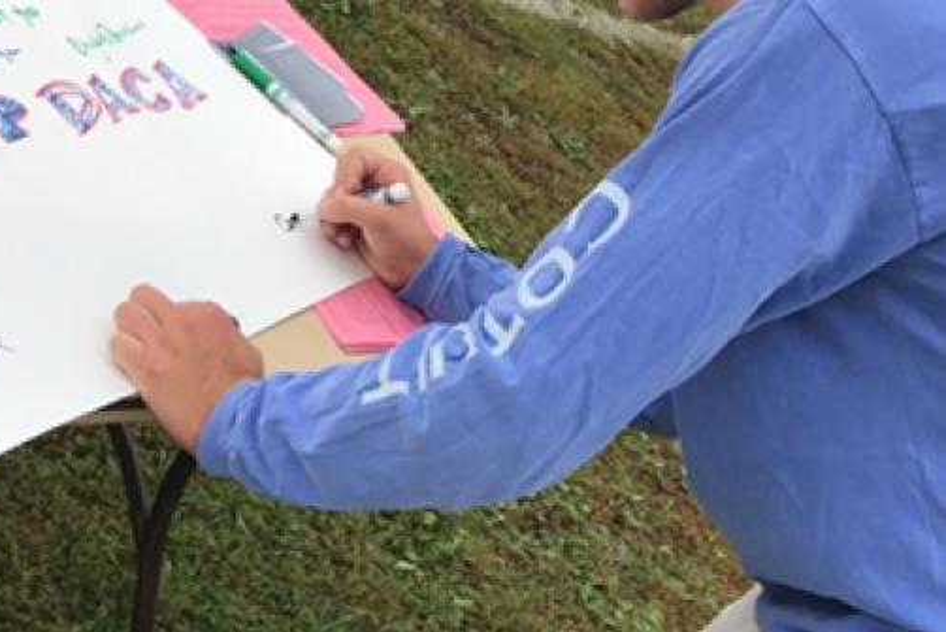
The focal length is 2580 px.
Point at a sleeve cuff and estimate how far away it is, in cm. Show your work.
Pixel: (221, 432)
Endpoints: (208, 472), (238, 385)
Span in the image = √((238 − 208)² + (472 − 385)²) = 92 px
Actual span ≈ 9.7 cm
Distance from the camera = focal length × actual span / span in the image = 2580 × 9.7 / 92 = 272.0 cm
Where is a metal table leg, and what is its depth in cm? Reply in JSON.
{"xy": [149, 568], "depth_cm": 365.6}
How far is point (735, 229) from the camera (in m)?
2.358
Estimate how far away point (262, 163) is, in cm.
304.5
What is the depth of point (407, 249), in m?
2.993
